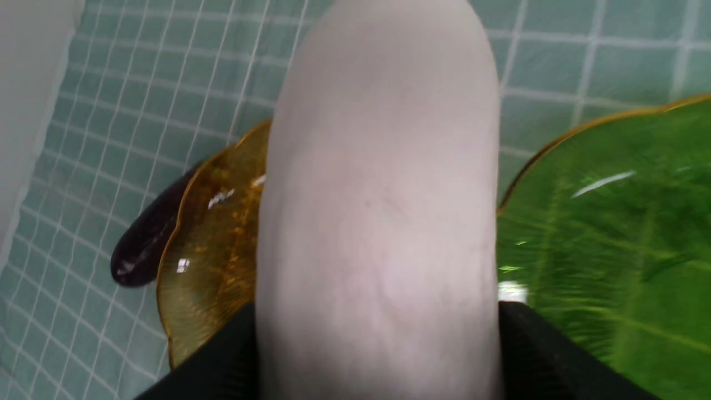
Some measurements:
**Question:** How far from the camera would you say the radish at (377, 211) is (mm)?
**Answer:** 95 mm

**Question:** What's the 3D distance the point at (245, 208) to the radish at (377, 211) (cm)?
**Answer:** 33.9 cm

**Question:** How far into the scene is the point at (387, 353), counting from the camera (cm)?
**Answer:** 9.4 cm

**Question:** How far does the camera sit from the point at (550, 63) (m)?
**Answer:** 0.310 m

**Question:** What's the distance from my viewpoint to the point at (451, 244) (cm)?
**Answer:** 9.6 cm

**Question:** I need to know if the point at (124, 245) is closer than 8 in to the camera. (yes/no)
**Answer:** no

